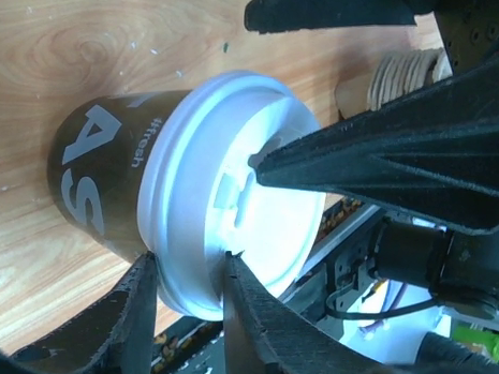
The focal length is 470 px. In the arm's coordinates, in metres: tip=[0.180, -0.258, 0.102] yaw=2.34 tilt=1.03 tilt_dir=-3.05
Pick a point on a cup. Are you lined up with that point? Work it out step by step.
Cup: pixel (158, 152)
Going straight down, the gripper lands at: (113, 243)
Offset right in the picture ≈ -0.010 m, ignoring height (the point only appears right of the landing spot because of the viewpoint)
Offset up in the picture ≈ 0.037 m
Picture right, in the arm's axes = (cos(yaw), sin(yaw)) = (cos(2.34), sin(2.34)) = (-0.696, 0.718)
Picture up, in the arm's axes = (-sin(yaw), cos(yaw)) = (-0.718, -0.696)
Move = offset right × picture right + offset up × picture up = -0.010 × (-0.696, 0.718) + 0.037 × (-0.718, -0.696) = (-0.020, -0.033) m
Target = tip + move = (0.180, -0.258) + (-0.020, -0.033) = (0.160, -0.291) m
Length of the move = √((-0.020)² + (-0.033)²) = 0.039 m
Lined up (within 0.02 m)? 0.039 ≥ 0.02, so no
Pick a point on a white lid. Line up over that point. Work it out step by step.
White lid: pixel (209, 213)
Going straight down, the gripper lands at: (113, 243)
Offset right in the picture ≈ -0.002 m
Offset up in the picture ≈ 0.019 m
Picture right, in the arm's axes = (cos(yaw), sin(yaw)) = (cos(2.34), sin(2.34)) = (-0.696, 0.718)
Picture up, in the arm's axes = (-sin(yaw), cos(yaw)) = (-0.718, -0.696)
Move = offset right × picture right + offset up × picture up = -0.002 × (-0.696, 0.718) + 0.019 × (-0.718, -0.696) = (-0.012, -0.015) m
Target = tip + move = (0.180, -0.258) + (-0.012, -0.015) = (0.168, -0.273) m
Length of the move = √((-0.012)² + (-0.015)²) = 0.019 m
Lined up before the move (within 0.02 m)? 0.019 < 0.02, so yes
